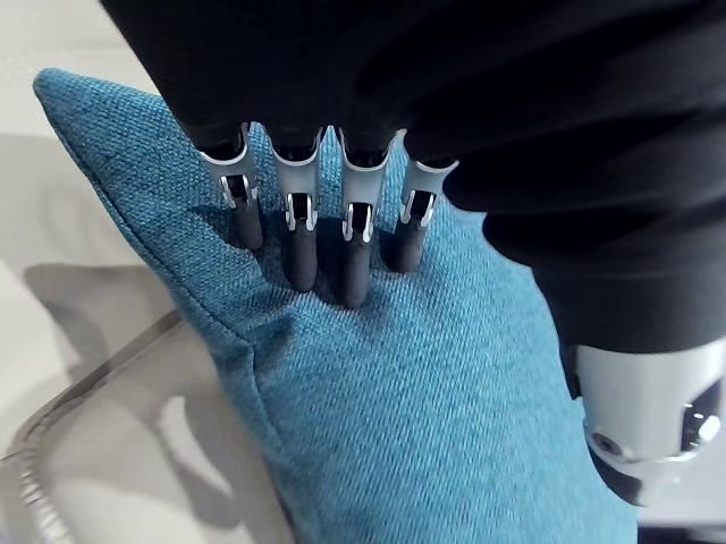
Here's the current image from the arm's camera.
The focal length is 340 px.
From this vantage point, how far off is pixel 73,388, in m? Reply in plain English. Measured from the camera, pixel 73,388 is 0.191 meters away.
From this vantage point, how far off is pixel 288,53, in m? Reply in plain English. Measured from the camera, pixel 288,53 is 0.062 meters away.
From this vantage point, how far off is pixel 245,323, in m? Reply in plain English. Measured from the camera, pixel 245,323 is 0.149 meters away.
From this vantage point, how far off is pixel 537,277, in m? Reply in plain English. Measured from the camera, pixel 537,277 is 0.082 meters away.
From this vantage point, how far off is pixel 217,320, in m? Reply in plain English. Measured from the camera, pixel 217,320 is 0.148 meters away.
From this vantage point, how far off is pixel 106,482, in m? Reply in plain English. Measured from the camera, pixel 106,482 is 0.167 meters away.
